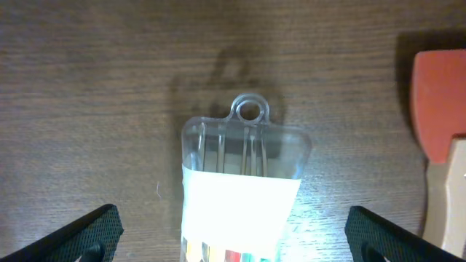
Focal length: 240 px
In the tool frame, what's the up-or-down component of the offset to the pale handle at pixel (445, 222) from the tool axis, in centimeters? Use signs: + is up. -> -5.6
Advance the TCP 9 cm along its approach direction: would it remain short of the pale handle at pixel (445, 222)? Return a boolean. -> false
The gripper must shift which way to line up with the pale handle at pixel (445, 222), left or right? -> right
